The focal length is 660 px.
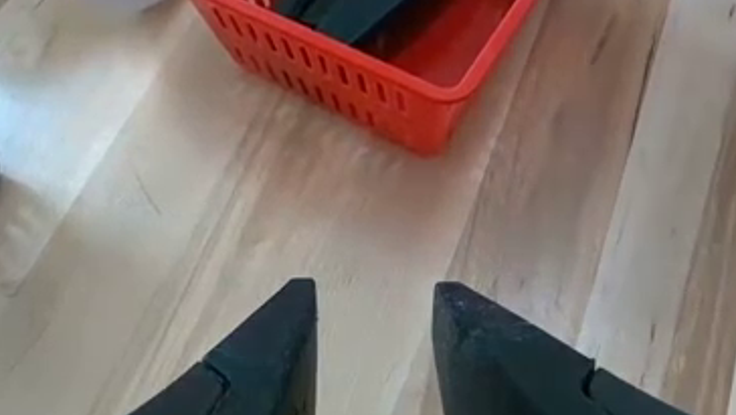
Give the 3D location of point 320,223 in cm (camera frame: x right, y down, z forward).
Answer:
(-1.7, 0.6, 23.1)

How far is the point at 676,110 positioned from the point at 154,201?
0.638 feet

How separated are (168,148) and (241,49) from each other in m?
0.05

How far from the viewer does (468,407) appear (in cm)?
8.9

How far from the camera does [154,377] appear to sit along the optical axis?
0.21 meters

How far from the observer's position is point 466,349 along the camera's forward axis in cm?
8.9

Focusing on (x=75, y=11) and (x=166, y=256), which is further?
(x=75, y=11)

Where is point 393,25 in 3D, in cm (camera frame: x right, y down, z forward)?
(0.9, -7.0, 25.2)

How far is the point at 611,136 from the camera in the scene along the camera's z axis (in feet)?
0.80

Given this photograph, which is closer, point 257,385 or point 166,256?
point 257,385

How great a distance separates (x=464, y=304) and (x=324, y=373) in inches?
4.71

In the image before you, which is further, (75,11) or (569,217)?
(75,11)

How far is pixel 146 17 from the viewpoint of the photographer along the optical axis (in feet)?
0.92

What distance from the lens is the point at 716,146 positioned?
241mm

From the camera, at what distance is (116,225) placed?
23.2 centimetres

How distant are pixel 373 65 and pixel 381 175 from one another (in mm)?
49

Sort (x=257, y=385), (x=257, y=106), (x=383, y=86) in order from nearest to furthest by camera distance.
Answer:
(x=257, y=385) → (x=383, y=86) → (x=257, y=106)

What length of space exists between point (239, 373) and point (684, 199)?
202mm

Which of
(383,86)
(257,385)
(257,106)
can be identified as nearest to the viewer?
(257,385)

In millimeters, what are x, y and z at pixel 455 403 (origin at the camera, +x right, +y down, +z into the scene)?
(12, 28, 94)

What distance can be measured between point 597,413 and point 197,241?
7.20 inches

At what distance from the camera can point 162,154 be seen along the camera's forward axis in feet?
0.81

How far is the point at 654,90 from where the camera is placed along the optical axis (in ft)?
0.83
